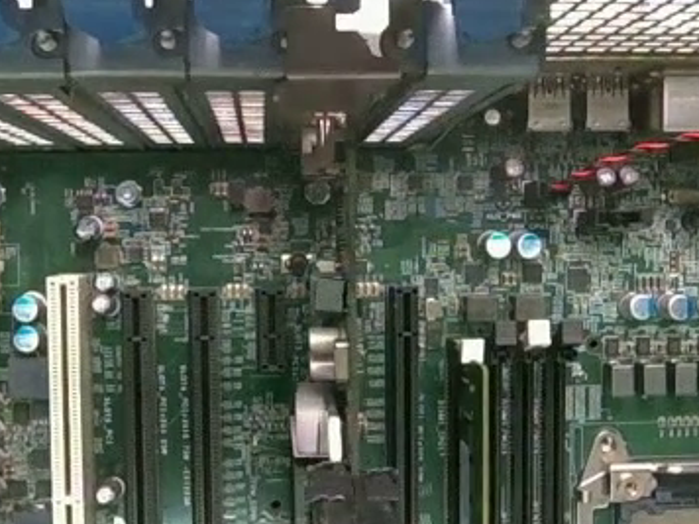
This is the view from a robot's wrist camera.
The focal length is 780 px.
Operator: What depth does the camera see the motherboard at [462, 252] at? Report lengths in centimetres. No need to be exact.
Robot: Somewhere near 25 centimetres.
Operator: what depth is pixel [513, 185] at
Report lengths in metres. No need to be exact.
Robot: I'd estimate 0.25 metres.
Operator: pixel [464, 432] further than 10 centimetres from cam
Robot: Yes.
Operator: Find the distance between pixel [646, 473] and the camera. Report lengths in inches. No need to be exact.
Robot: Its depth is about 10 inches.
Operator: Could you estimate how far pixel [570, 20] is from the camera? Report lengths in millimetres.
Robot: The depth is 172 millimetres.
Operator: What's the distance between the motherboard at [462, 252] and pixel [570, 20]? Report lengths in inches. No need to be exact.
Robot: It's about 4 inches.
